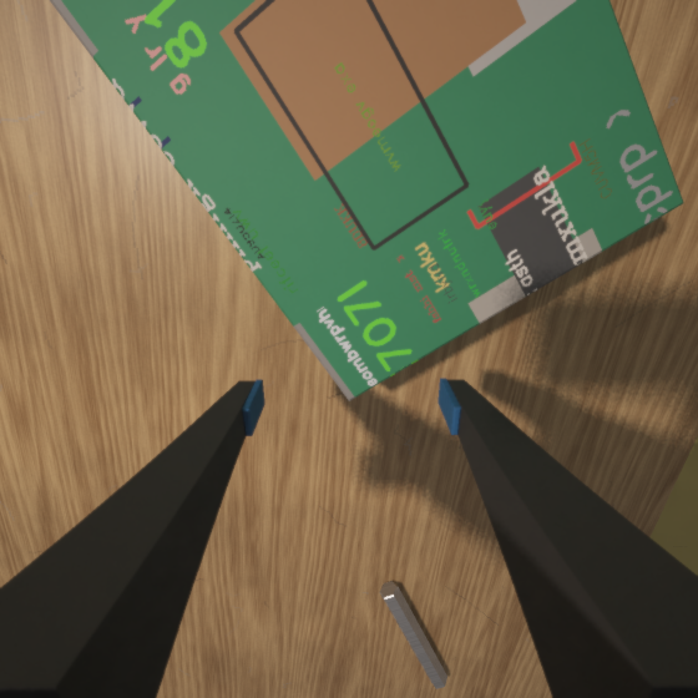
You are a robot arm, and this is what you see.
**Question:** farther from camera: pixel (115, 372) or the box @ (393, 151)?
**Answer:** pixel (115, 372)

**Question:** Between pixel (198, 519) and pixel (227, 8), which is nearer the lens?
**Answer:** pixel (198, 519)

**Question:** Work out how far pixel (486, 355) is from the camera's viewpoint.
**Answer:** around 147mm

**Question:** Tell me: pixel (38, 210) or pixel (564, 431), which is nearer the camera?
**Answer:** pixel (38, 210)

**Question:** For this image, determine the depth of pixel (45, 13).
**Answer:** around 113mm

